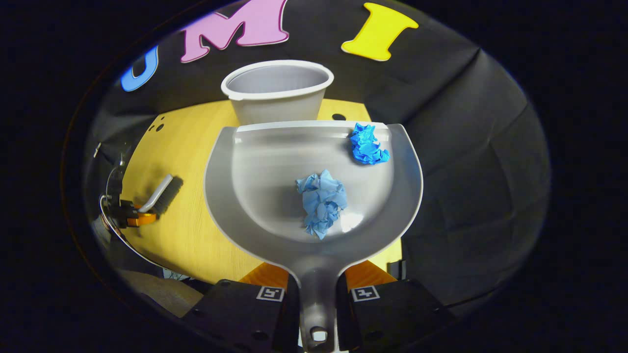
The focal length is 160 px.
Determine the distance from the dustpan at pixel column 255, row 166 to the spot at pixel column 251, row 208.
Options: 2.4 centimetres | 4.9 centimetres | 3.4 centimetres
4.9 centimetres
More than 40 centimetres between the camera and the dustpan at pixel column 255, row 166?
Options: Yes | No
No
From the camera, how far is the spot at pixel column 316, row 183?
Options: 25.1 centimetres | 15.1 centimetres
15.1 centimetres
Where along the depth axis is the spot at pixel column 261, row 134, counting from the camera?
Options: 3.9 centimetres | 15.1 centimetres | 7.7 centimetres | 29.7 centimetres
15.1 centimetres
Say how far the spot at pixel column 261, row 134 is from the spot at pixel column 312, row 165.
Options: 54.2 centimetres | 26.8 centimetres | 6.5 centimetres | 13.2 centimetres
6.5 centimetres
what is the distance from camera to the spot at pixel column 312, row 165 minus the distance to the spot at pixel column 279, row 234
Options: 4.5 centimetres | 2.1 centimetres
2.1 centimetres
From where this photo was taken, how far away is the spot at pixel column 251, row 208?
Options: 14.5 centimetres | 4.5 centimetres | 8.0 centimetres | 2.5 centimetres
14.5 centimetres
